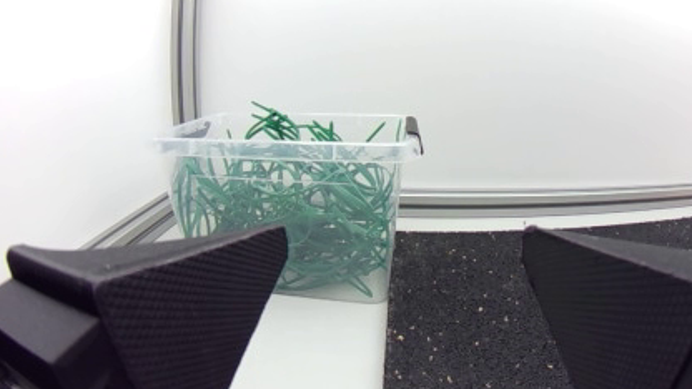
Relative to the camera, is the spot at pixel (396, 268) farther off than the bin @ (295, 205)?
Yes
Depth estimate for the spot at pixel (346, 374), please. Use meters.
0.291 m
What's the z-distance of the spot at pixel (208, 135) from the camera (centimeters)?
48.8 cm
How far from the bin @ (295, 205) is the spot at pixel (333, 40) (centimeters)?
34.5 cm
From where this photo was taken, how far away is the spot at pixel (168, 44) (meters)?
0.565 m
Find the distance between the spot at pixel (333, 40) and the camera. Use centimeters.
58.0 cm
